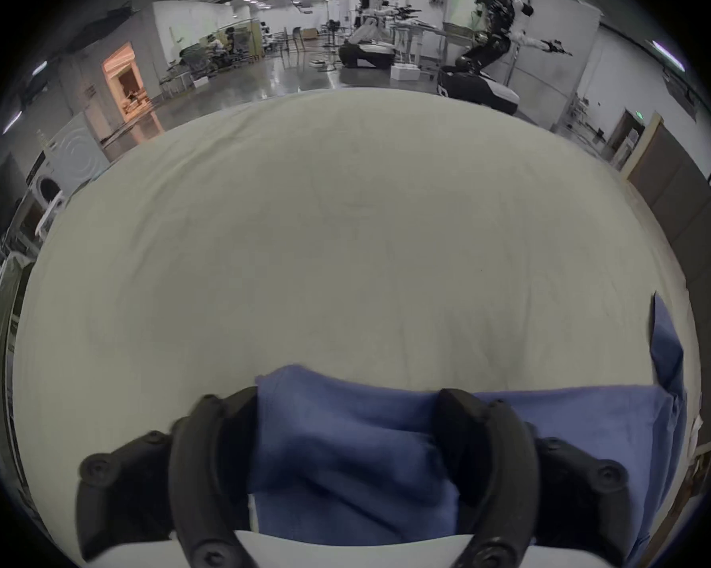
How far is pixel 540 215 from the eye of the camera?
0.516 feet

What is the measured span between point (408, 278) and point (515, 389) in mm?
87

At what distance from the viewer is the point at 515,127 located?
283 millimetres

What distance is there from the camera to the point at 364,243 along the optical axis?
13.2cm

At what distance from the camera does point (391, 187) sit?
15.8 centimetres

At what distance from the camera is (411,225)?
0.460ft

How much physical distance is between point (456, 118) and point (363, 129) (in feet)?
0.543

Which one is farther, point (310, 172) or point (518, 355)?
point (310, 172)

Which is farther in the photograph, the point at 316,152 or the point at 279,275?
the point at 316,152

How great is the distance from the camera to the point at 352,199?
5.92 inches

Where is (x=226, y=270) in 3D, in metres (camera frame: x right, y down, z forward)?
(-0.078, -0.009, 0.122)

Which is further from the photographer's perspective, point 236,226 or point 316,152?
point 316,152

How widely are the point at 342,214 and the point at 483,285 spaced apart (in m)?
0.099

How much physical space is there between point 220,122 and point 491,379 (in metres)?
0.435

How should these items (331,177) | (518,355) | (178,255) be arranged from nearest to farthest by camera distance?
1. (518,355)
2. (178,255)
3. (331,177)

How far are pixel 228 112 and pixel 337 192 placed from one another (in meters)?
0.327

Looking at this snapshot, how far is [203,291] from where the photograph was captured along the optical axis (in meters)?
0.116

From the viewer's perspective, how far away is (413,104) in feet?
0.879

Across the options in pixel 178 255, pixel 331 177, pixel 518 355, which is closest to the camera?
pixel 518 355

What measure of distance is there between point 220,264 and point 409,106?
12.84 inches

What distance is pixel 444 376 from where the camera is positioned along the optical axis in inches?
3.87

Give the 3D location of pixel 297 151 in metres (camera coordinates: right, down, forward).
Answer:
(-0.054, -0.123, 0.184)

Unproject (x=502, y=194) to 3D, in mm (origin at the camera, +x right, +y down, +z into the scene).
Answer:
(131, -81, 165)
